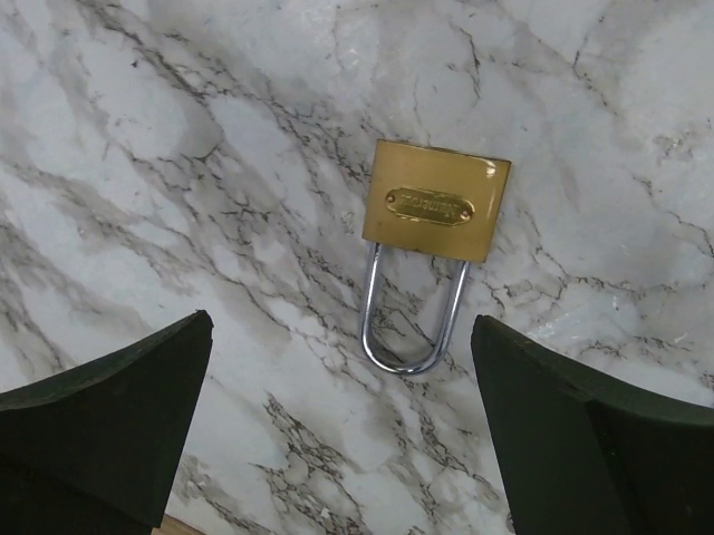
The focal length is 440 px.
the brass padlock at x=435, y=197 distance from fingertips ... 3 inches
